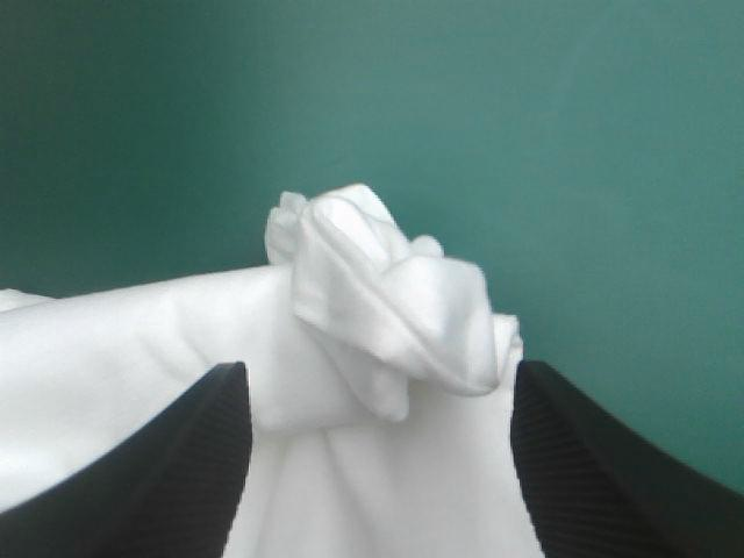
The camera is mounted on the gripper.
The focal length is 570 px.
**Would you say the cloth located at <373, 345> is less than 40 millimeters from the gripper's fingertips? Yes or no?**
Yes

